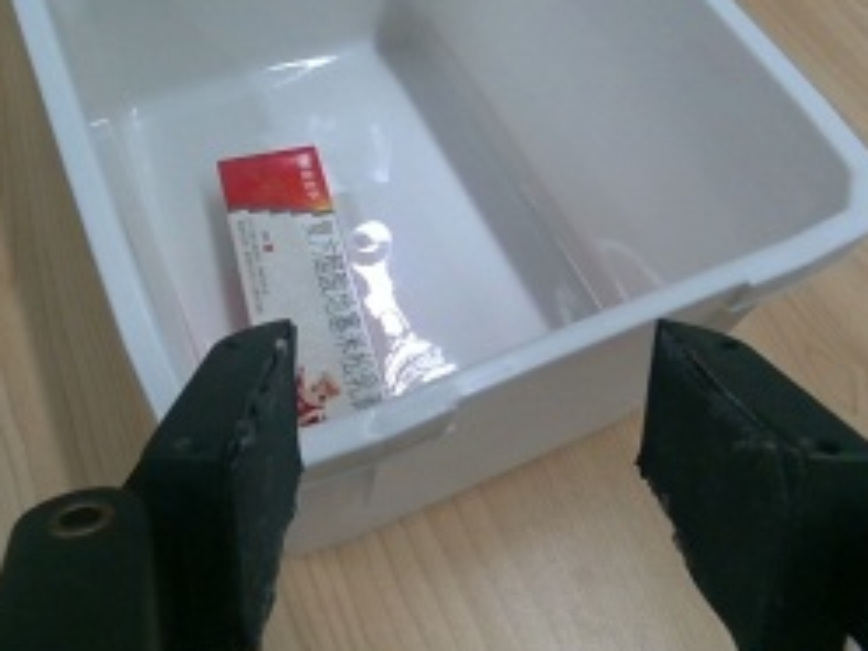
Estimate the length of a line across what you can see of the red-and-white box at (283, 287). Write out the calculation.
Actual span: about 3.6 cm
Edges: (247, 298), (345, 270)
Apparent span = sqrt((345 - 247)^2 + (298 - 270)^2) = 102 px
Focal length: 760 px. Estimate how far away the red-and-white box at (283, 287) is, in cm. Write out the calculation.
Distance = focal length * actual span / apparent span = 760 * 3.6 / 102 = 26.8 cm
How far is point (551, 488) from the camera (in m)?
0.273
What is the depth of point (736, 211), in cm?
22.4
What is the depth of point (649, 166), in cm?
25.9
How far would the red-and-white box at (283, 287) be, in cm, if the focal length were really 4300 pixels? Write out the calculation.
Distance = focal length * actual span / apparent span = 4300 * 3.6 / 102 = 151.8 cm
